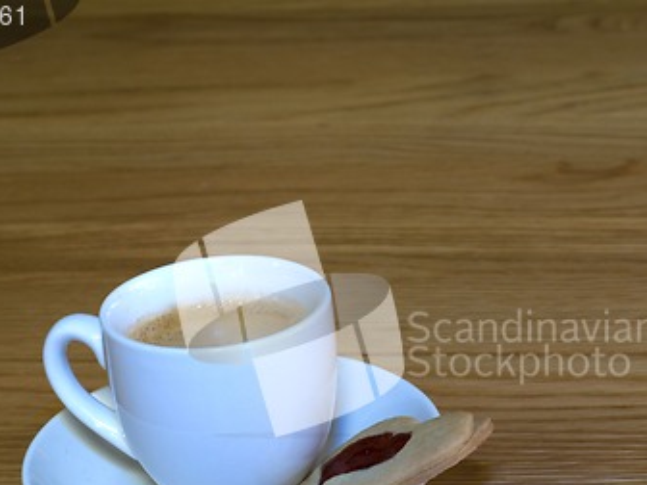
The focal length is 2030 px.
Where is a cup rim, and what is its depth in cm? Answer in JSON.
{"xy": [212, 349], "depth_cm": 56.1}
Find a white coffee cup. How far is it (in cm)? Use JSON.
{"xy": [210, 391], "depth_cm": 56.3}
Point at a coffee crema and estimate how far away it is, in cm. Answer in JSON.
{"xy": [218, 324], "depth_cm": 60.4}
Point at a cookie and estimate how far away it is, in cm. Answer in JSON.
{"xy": [380, 468], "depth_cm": 56.0}
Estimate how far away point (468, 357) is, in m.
0.699
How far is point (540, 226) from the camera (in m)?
0.812
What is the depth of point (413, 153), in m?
0.898
